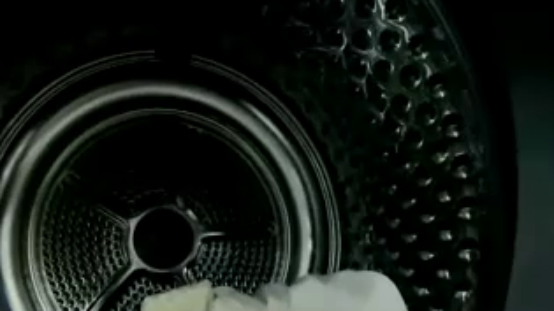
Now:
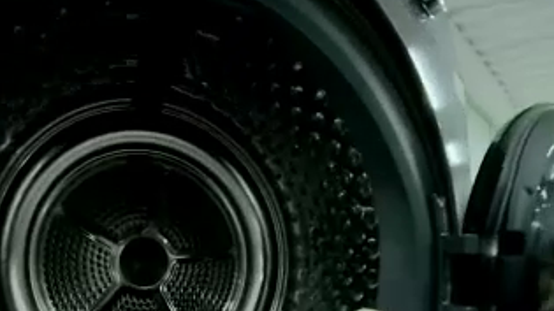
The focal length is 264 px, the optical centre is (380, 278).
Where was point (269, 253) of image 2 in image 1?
[319, 232]
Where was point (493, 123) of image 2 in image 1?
hidden
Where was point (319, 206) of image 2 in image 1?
[384, 165]
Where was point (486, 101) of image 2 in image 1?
hidden
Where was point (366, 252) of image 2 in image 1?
[455, 215]
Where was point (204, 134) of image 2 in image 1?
[240, 88]
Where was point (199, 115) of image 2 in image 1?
[234, 65]
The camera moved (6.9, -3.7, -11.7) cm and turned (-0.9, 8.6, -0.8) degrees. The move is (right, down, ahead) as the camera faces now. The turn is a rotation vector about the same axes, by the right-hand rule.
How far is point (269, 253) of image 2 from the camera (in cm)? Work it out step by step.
Same point in image 1: (319, 232)
Lens distortion: small
Corrected for the turn = (319, 232) rotated by (0.9, -8.6, 0.8) degrees = (276, 224)
Shift in y = 224 - 253 = -29 px
Pixels from centre = 224 - 278 = -54 px
Depth = (focal length * move down - pixels from centre * move ahead) / shift = (264 * (-3.7) - (-54) * (-11.7)) / (-29) = (-976.8 - 631.8) / (-29) = -1608.6 / (-29) = 55.5 cm
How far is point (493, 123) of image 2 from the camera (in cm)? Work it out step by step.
Same point in image 1: hidden, so can't triangulate
Estimated depth ~ 327.1 cm
